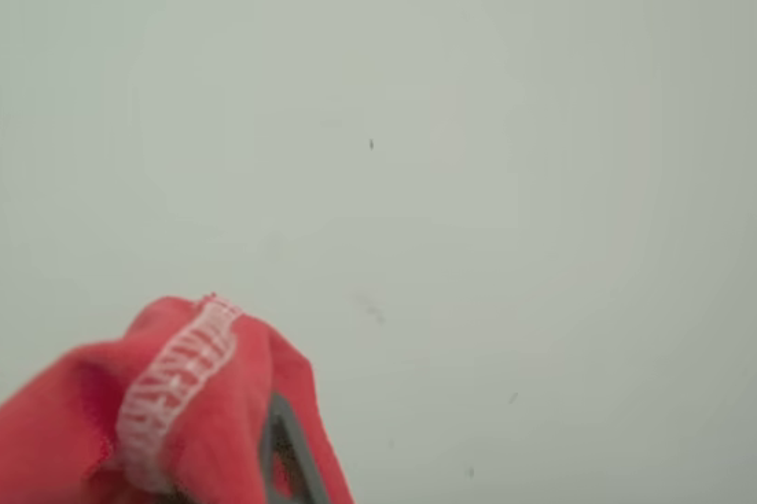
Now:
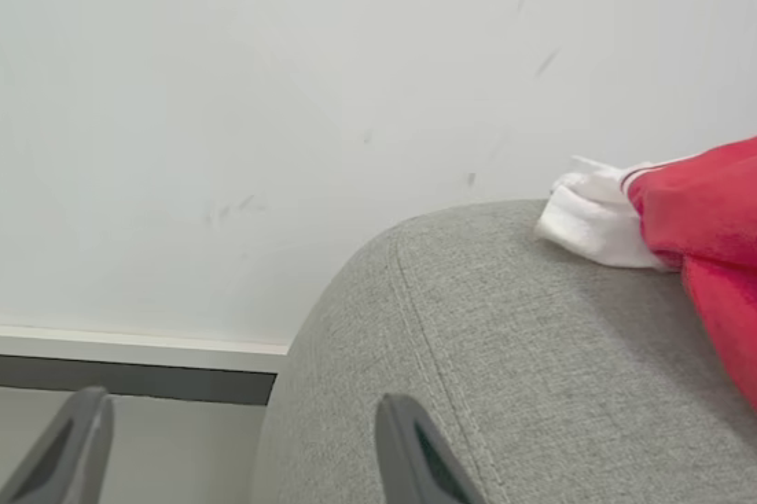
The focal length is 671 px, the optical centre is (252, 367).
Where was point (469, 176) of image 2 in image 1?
[473, 470]
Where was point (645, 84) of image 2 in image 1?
[593, 406]
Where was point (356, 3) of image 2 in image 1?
[380, 367]
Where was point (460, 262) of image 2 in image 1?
out of view
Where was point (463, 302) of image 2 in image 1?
out of view
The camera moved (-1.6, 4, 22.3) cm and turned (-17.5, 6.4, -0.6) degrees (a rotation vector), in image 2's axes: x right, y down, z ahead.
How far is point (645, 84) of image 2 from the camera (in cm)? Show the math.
Same point in image 1: (593, 406)
Lens distortion: too large to triangulate
Depth ≈ 49.7 cm
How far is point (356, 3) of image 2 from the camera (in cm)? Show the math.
Same point in image 1: (380, 367)
Lens distortion: small
Corrected for the turn = (380, 367) rotated by (17.5, -6.4, 0.6) degrees = (308, 158)
Disparity in y = 158 - 3 = 155 px
Pixels from centre = 158 - 367 = -209 px
Depth = (focal length × move down - pixels from centre × move ahead) / disparity = (671 × 4 - (-209) × 22.3) / 155 = (2684 - (-4660.7)) / 155 = 7344.7 / 155 = 47.4 cm
